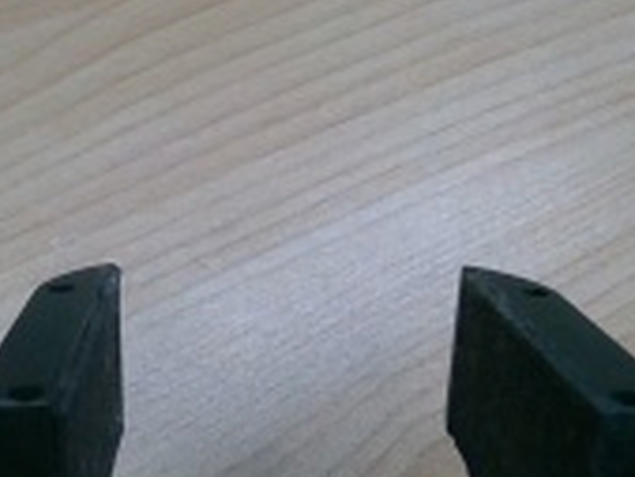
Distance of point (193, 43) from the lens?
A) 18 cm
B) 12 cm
A
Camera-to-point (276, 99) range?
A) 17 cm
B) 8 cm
A
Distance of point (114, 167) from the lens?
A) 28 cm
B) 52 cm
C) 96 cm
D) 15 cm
D
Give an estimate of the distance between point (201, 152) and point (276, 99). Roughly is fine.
2 cm.
